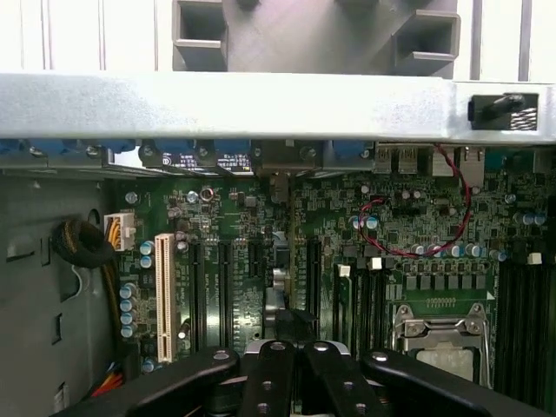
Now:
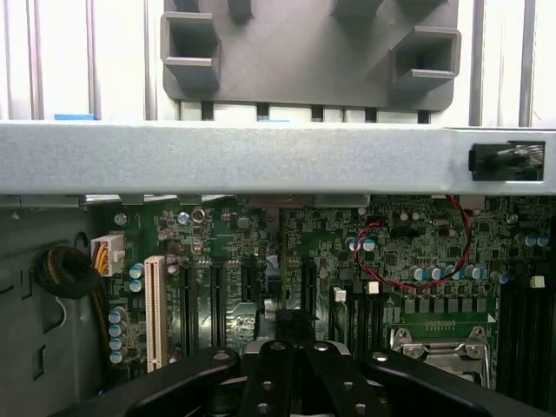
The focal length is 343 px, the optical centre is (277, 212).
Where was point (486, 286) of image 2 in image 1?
[485, 264]
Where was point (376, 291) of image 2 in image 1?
[379, 266]
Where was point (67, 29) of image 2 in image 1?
[79, 14]
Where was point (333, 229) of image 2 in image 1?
[337, 208]
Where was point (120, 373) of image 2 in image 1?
[131, 346]
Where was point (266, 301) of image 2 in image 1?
[275, 271]
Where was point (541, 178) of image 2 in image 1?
[535, 128]
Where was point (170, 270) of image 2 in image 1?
[180, 246]
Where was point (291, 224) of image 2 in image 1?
[296, 203]
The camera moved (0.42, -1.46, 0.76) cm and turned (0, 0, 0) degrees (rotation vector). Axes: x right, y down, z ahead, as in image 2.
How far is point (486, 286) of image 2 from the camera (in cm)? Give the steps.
Match in image 1: (485, 264)
Lens distortion: small
With the camera's turn undone = (485, 264) rotated by (0, 0, 0) degrees = (485, 264)
Shift in y = 264 − 286 = -22 px
Pixels from centre = 264 − 212 = 52 px
Depth = (focal length × move down − pixels from centre × move ahead) ÷ shift = (343 × (-1.46) − 52 × 0.76) ÷ (-22) = (-500.78 − 39.52) ÷ (-22) = -540.3 ÷ (-22) = 24.6 cm
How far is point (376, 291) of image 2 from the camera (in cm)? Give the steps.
Match in image 1: (379, 266)
Lens distortion: small
With the camera's turn undone = (379, 266) rotated by (0, 0, 0) degrees = (379, 266)
Shift in y = 266 − 291 = -25 px
Pixels from centre = 266 − 212 = 54 px
Depth = (focal length × move down − pixels from centre × move ahead) ÷ shift = (343 × (-1.46) − 54 × 0.76) ÷ (-25) = (-500.78 − 41.04) ÷ (-25) = -541.82 ÷ (-25) = 21.7 cm
